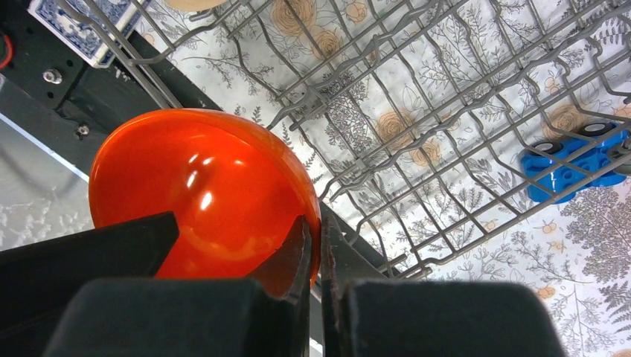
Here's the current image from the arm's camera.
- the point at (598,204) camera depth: 13.9 in
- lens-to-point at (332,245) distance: 4.0 in
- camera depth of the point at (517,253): 14.9 in
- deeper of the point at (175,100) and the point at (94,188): the point at (175,100)
